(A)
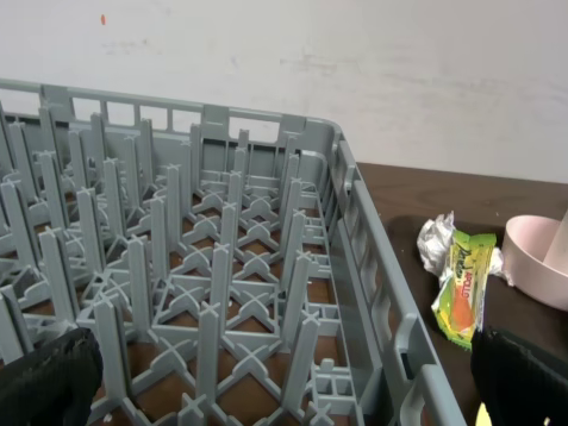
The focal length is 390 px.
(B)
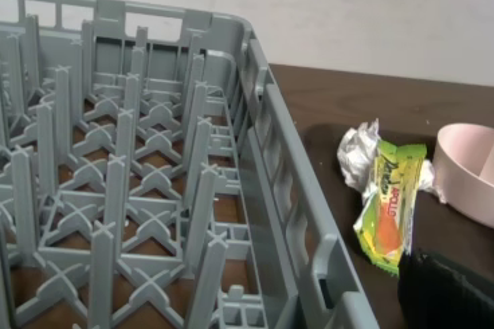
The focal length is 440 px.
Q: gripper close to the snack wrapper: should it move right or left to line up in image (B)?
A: right
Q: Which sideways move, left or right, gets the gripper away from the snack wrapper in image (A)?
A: left
